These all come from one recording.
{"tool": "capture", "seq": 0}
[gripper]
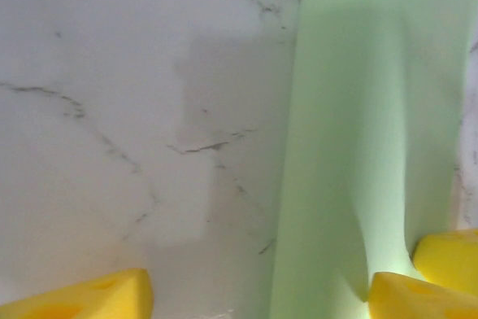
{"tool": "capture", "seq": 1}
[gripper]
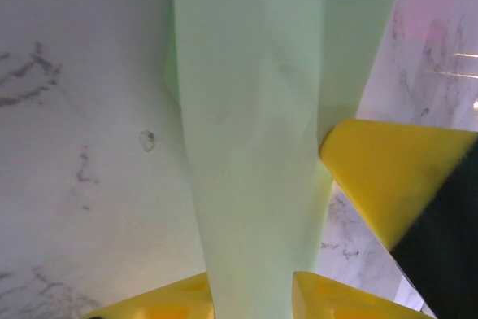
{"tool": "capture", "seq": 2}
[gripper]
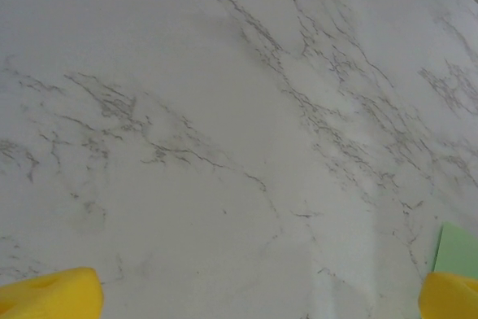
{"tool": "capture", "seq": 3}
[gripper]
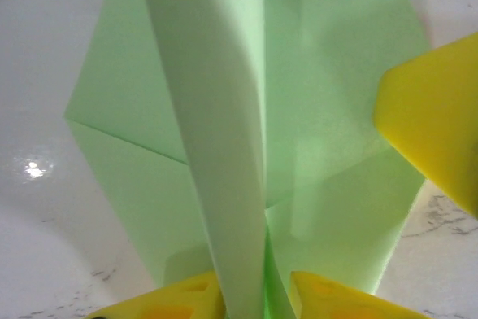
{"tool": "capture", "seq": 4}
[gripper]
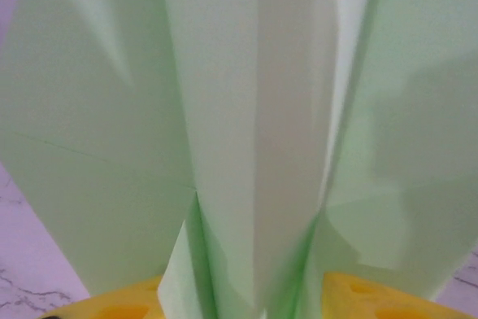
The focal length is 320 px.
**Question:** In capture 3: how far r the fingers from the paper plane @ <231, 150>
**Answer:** The fingertips are 4.2 cm from the paper plane @ <231, 150>.

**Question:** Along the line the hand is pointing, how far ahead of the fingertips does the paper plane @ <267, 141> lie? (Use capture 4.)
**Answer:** 0.6 cm forward.

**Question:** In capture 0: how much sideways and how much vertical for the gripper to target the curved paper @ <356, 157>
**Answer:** 3.5 cm to the right and 2.5 cm up should do it.

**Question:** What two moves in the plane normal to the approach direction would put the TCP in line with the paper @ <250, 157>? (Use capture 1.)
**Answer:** 0.4 cm to the left and 3.1 cm up.

